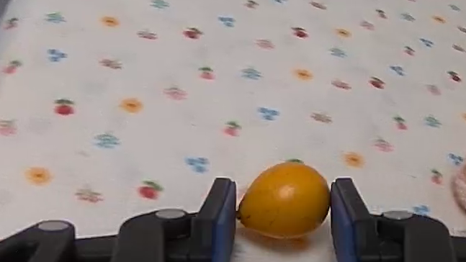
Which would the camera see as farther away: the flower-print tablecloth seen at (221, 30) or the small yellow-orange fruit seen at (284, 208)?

The flower-print tablecloth

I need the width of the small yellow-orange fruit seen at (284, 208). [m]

0.025 metres

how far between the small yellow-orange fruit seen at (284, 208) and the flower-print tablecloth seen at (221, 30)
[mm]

118 millimetres

